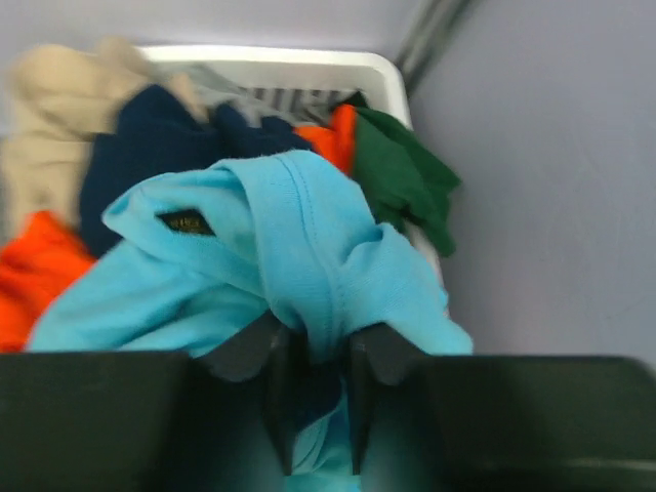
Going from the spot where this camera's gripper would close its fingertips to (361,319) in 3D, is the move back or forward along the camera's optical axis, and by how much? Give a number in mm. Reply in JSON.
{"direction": "back", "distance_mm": 46}

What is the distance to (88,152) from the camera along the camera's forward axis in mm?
237

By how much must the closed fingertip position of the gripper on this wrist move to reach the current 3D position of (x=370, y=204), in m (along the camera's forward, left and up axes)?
(0.171, -0.035, 0.051)

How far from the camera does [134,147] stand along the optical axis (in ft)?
0.73

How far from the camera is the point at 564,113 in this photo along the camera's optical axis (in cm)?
26.3

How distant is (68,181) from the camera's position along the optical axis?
0.26 metres

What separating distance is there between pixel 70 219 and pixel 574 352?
357 millimetres

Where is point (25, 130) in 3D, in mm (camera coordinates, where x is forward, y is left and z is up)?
(248, 191, 72)

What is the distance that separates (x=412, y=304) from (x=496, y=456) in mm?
78

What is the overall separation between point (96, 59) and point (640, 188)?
1.107 feet

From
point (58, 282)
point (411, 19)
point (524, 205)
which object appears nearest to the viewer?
point (58, 282)

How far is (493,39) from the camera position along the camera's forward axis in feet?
1.05

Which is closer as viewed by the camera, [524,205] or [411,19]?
[524,205]

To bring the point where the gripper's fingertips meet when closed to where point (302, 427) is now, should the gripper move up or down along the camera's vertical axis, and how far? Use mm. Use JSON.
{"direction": "down", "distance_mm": 30}

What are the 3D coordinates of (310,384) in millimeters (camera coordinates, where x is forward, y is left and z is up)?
(106, 5, -37)

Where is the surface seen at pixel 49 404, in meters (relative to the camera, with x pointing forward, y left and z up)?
(0.032, 0.023, -0.013)

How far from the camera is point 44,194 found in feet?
0.91

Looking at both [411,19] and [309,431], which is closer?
[309,431]

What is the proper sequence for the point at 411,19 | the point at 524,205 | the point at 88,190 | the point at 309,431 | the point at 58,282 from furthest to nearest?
the point at 411,19, the point at 524,205, the point at 58,282, the point at 88,190, the point at 309,431

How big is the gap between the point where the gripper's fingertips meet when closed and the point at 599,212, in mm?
199

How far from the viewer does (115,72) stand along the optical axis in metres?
0.26

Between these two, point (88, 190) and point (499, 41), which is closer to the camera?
point (88, 190)

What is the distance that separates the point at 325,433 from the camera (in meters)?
0.12

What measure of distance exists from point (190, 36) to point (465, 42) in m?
0.25

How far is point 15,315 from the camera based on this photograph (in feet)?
0.83

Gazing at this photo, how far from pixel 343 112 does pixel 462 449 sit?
36.4 centimetres
